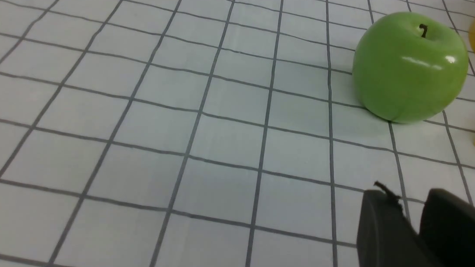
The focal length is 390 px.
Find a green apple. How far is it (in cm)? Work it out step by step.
Position in the image: (411, 58)
Edges: (358, 44), (458, 94)
Apparent size = √((458 − 358)² + (94 − 44)²) = 112 px
Actual size ≈ 7.6 cm
Depth = focal length × actual size / apparent size = 390 × 7.6 / 112 = 26.5 cm
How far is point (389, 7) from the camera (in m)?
0.43
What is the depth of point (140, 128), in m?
0.25
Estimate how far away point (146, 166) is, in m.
0.24
